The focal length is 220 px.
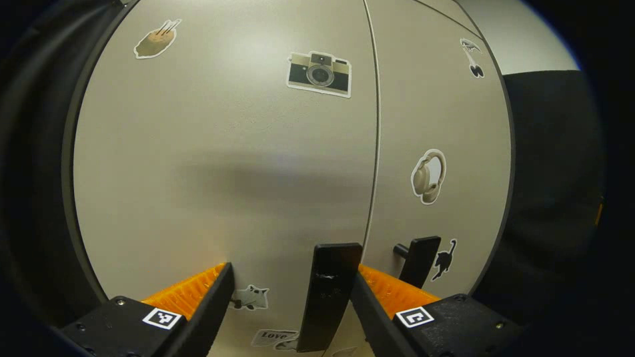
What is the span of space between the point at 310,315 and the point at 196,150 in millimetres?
167

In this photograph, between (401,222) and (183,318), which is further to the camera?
(401,222)

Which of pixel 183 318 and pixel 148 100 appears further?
pixel 148 100

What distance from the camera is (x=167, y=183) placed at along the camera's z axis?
5.17 inches

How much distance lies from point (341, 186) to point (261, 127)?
0.079 m

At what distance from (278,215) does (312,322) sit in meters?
0.106

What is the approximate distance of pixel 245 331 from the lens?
0.502 ft

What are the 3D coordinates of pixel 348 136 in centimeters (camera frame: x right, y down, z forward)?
(2.5, -3.7, 16.3)

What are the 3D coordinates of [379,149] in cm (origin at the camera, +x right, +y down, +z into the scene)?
(5.3, -2.7, 17.2)

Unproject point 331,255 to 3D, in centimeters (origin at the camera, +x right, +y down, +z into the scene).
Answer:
(1.1, 5.7, 13.2)

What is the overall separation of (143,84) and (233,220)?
0.152 metres

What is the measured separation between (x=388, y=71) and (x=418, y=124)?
6.3 centimetres

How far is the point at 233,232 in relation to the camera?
14.7 centimetres

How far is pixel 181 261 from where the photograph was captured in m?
0.139

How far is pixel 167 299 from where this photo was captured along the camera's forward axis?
0.075 m

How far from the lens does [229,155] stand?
0.142 m

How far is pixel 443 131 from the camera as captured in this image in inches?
7.55

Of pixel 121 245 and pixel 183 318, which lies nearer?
pixel 183 318

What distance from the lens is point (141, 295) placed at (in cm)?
12.8

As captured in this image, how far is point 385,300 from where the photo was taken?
101 mm

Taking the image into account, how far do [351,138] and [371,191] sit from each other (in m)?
0.051
